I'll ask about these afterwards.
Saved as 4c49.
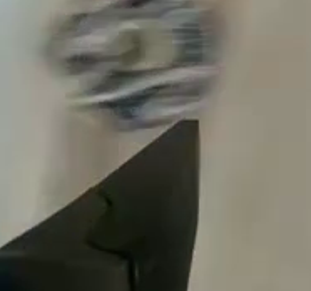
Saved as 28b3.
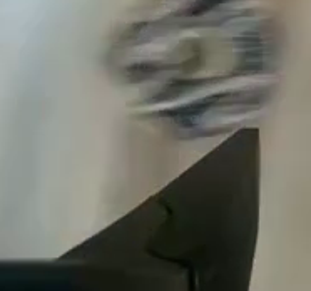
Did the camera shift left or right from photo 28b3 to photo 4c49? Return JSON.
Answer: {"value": "right"}
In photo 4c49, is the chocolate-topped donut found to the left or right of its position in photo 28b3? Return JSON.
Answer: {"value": "left"}
